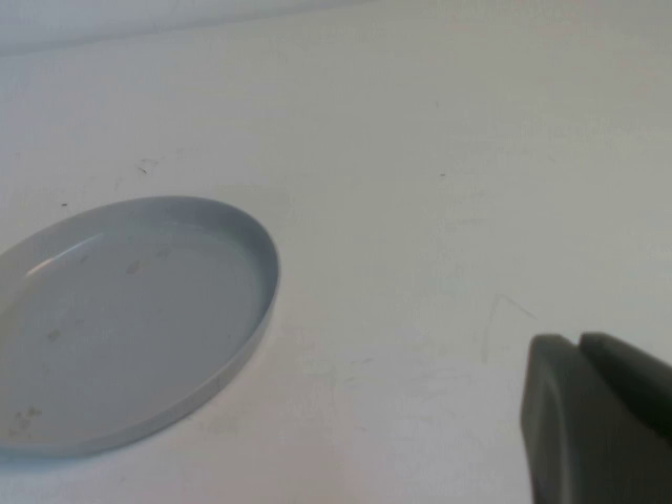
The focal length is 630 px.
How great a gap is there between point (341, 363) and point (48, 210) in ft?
0.905

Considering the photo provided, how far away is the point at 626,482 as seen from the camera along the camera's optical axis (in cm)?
6.9

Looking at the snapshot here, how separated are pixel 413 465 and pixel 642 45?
47.9cm

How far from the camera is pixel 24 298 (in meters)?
0.382

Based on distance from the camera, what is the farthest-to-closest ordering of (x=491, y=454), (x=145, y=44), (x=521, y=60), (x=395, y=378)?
(x=145, y=44), (x=521, y=60), (x=395, y=378), (x=491, y=454)

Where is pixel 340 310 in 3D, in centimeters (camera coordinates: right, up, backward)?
(0.4, -2.4, -34.7)

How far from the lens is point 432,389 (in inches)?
11.69

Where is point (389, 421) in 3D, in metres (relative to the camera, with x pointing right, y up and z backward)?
(0.025, -0.070, -0.286)

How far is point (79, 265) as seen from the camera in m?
0.402

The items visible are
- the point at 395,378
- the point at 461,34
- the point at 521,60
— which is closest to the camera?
the point at 395,378

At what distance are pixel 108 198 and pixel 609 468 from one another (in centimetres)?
45.1

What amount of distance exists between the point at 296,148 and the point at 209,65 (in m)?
0.226

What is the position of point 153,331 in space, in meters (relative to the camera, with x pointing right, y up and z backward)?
(-0.098, -0.036, -0.348)

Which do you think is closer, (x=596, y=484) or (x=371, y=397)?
(x=596, y=484)

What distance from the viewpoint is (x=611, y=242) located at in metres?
0.364

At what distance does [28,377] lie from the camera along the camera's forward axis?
0.332 meters

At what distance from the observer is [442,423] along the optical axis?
0.281 meters

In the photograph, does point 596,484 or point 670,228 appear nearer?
point 596,484

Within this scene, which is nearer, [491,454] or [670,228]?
[491,454]

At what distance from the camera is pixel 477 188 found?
42.4 centimetres

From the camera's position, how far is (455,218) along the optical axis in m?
0.400

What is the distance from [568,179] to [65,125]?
43.9 centimetres

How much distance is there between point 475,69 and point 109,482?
1.505 ft
